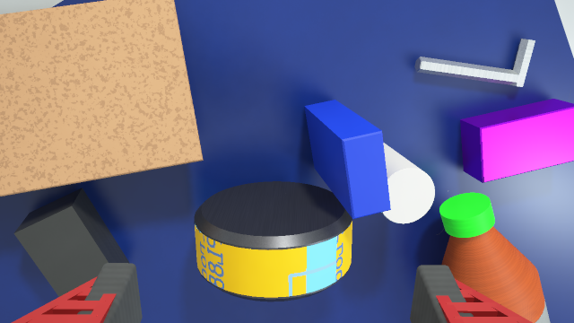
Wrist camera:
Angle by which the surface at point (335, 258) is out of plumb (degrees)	52
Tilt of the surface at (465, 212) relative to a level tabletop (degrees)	90
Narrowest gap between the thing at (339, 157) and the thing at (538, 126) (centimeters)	7.9
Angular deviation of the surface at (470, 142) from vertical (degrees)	0
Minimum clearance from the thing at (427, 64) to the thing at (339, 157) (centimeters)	5.2
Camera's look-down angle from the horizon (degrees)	70
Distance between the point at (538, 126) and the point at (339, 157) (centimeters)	14.6
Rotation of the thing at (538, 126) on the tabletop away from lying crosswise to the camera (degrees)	10
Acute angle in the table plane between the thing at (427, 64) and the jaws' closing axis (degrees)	8
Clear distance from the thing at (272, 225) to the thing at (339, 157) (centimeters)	0.5
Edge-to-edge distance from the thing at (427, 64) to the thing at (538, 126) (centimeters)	1.3
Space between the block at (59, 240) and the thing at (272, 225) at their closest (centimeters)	4.6
